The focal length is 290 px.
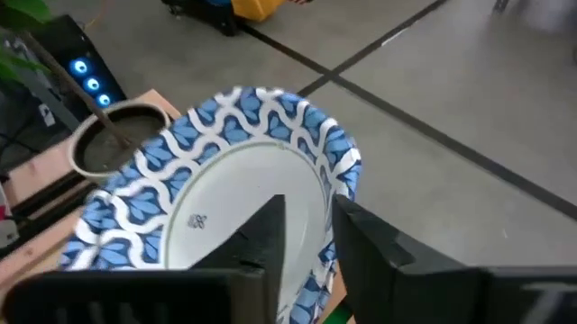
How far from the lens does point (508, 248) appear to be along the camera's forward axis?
115.0 cm

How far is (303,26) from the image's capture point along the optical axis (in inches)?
89.64

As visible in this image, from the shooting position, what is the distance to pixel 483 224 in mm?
1218

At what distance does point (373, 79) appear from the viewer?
1.821 m

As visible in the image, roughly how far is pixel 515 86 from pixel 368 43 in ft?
3.026

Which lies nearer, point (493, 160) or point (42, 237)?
point (42, 237)

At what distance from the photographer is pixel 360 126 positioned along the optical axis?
1609 millimetres

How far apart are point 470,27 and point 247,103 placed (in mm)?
2385

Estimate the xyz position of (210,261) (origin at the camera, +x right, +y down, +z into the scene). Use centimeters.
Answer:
(-1.6, 2.1, 6.2)

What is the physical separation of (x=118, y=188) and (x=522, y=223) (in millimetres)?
1491

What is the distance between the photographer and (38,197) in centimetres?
48.7

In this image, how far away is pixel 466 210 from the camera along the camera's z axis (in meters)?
1.264

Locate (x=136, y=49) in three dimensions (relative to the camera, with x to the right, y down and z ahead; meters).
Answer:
(-1.216, -0.899, 2.337)

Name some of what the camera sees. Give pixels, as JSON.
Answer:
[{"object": "patterned bowls", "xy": [226, 181]}]

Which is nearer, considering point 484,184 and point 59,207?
point 59,207

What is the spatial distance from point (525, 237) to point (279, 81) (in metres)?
1.502

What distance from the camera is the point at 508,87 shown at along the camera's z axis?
1.650 metres

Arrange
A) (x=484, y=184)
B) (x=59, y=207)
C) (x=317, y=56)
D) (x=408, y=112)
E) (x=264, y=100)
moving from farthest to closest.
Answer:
(x=317, y=56)
(x=408, y=112)
(x=484, y=184)
(x=59, y=207)
(x=264, y=100)
